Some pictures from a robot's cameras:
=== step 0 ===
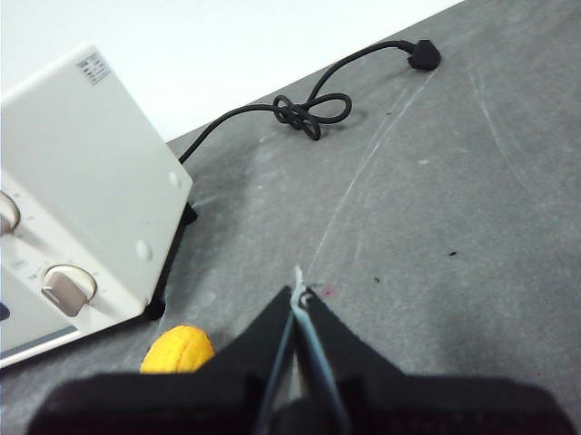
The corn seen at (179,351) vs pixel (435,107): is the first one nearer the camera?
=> Yes
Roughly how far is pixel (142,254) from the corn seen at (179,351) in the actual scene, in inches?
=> 4.4 inches
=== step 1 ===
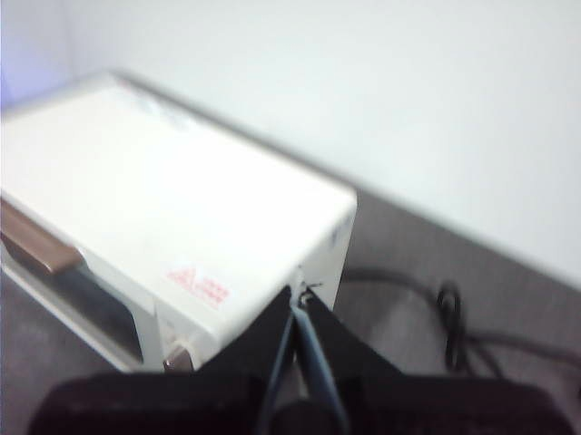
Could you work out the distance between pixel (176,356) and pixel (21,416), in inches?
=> 9.4 inches
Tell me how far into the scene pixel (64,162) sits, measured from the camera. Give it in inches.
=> 15.2 inches
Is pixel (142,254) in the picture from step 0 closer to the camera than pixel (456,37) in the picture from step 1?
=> Yes
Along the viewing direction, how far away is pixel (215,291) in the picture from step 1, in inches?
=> 11.5 inches
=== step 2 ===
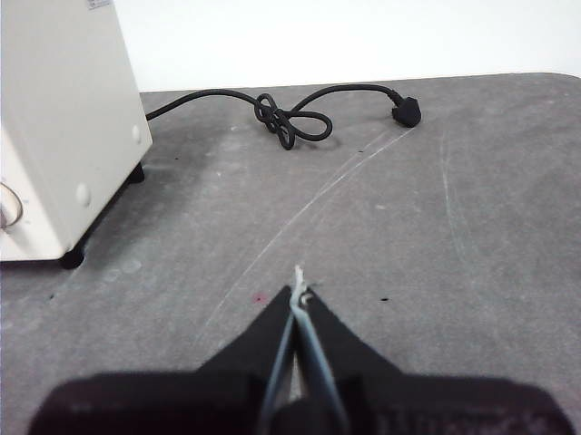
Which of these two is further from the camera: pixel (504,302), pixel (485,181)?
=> Pixel (485,181)
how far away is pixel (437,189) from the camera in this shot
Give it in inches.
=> 16.0 inches
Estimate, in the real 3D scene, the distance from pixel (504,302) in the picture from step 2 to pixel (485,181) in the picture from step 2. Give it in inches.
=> 6.7 inches
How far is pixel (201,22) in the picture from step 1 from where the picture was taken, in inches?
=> 30.2 inches
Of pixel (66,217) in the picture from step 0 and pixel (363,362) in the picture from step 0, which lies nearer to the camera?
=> Pixel (363,362) in the picture from step 0
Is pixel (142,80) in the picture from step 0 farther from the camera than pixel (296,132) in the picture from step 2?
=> Yes
